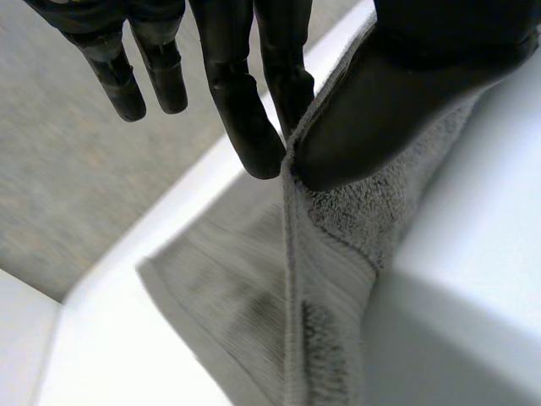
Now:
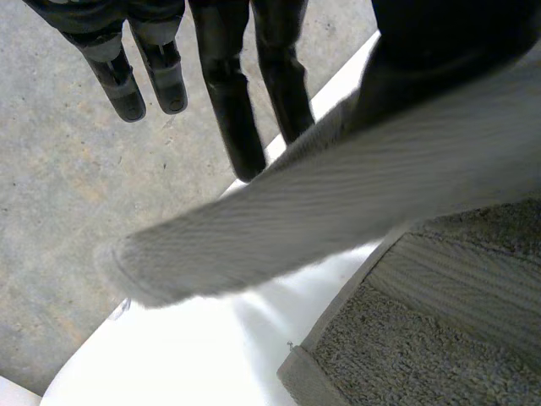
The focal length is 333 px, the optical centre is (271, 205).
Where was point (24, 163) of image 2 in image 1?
[41, 135]
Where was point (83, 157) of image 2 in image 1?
[85, 130]
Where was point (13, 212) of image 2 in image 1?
[35, 172]
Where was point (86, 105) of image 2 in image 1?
[88, 90]
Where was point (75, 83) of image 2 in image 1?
[77, 71]
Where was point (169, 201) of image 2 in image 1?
[154, 167]
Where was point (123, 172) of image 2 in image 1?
[117, 143]
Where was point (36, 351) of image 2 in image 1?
[56, 273]
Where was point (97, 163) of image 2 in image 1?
[96, 135]
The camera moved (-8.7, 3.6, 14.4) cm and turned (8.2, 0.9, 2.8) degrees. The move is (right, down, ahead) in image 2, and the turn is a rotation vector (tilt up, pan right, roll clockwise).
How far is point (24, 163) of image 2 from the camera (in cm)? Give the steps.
Match in image 1: (41, 135)
Lens distortion: small
Corrected for the turn = (41, 135) rotated by (-8.2, -0.9, -2.8) degrees = (35, 194)
Disparity in y = 194 − 163 = 31 px
Pixels from centre = 194 − 205 = -11 px
Depth = (focal length × move down − pixels from centre × move ahead) / disparity = (333 × 3.6 − (-11) × 14.4) / 31 = (1198.8 − (-158.4)) / 31 = 1357.2 / 31 = 43.8 cm
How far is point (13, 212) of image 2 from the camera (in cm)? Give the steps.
Match in image 1: (35, 172)
Lens distortion: small
Corrected for the turn = (35, 172) rotated by (-8.2, -0.9, -2.8) degrees = (27, 231)
Disparity in y = 231 − 212 = 19 px
Pixels from centre = 231 − 205 = 26 px
Depth = (focal length × move down − pixels from centre × move ahead) / disparity = (333 × 3.6 − 26 × 14.4) / 19 = (1198.8 − 374.4) / 19 = 824.4 / 19 = 43.4 cm
